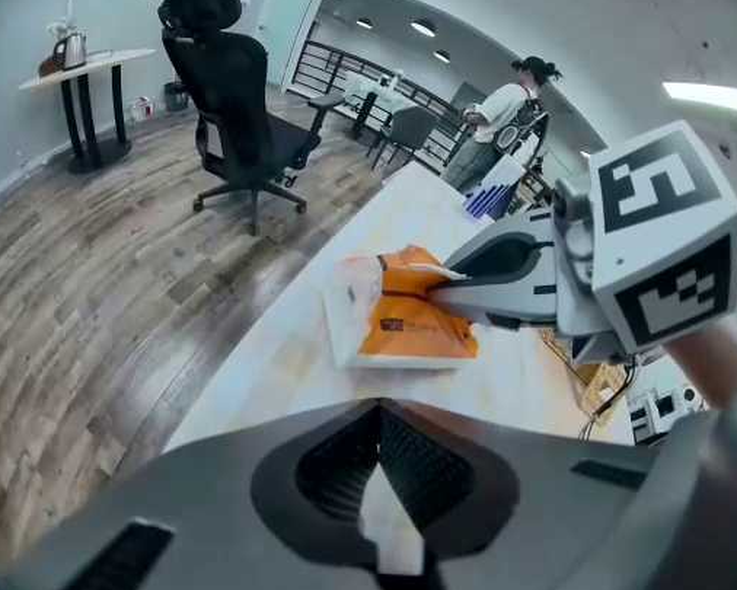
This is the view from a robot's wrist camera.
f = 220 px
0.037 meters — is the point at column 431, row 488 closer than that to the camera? no
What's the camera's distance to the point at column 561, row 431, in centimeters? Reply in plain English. In this image, the depth of the point at column 561, row 431 is roughly 25.2 centimeters.
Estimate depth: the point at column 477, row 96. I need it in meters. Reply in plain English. The point at column 477, row 96 appears at a camera distance of 2.782 meters.
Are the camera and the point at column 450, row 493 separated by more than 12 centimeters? no
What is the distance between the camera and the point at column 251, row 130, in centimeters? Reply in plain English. The point at column 251, row 130 is at a depth of 66.2 centimeters.
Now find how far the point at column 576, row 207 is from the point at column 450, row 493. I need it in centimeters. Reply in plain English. The actual distance between the point at column 450, row 493 and the point at column 576, row 207 is close to 14.6 centimeters.
